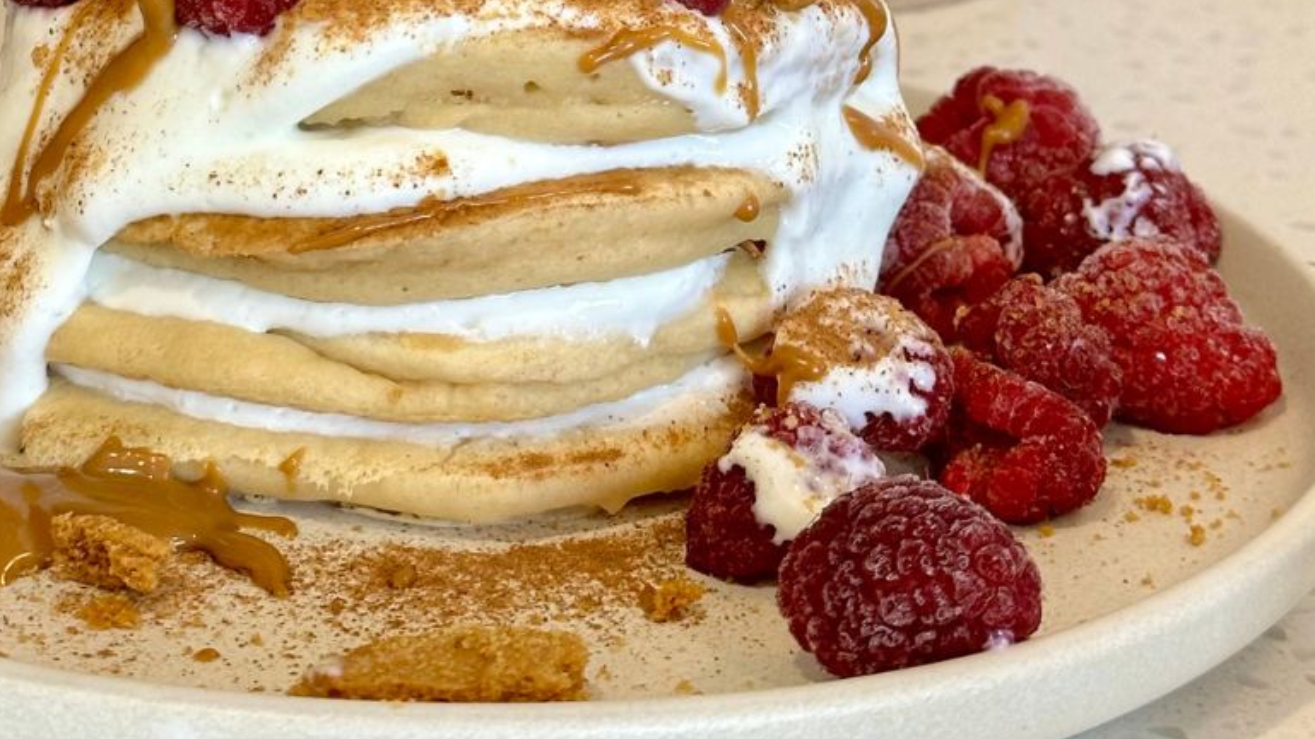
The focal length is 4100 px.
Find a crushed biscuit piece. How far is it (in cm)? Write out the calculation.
Pixel: (457, 666)
Edge pixels: (291, 691), (582, 662)
Size in pixels = sqrt((582 - 291)^2 + (691 - 662)^2) = 292 px
Physical size ≈ 2.8 cm
Depth = focal length * physical size / size in pixels = 4100 * 2.8 / 292 = 39.3 cm
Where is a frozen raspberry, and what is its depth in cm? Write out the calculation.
Pixel: (905, 580)
Edge pixels: (777, 585), (1038, 575)
Size in pixels = sqrt((1038 - 777)^2 + (585 - 575)^2) = 261 px
Physical size ≈ 2.5 cm
Depth = focal length * physical size / size in pixels = 4100 * 2.5 / 261 = 39.3 cm
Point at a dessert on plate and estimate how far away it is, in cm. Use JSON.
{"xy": [414, 113], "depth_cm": 42.5}
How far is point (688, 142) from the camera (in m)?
0.43
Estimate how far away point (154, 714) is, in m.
0.36
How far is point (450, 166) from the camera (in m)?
0.42
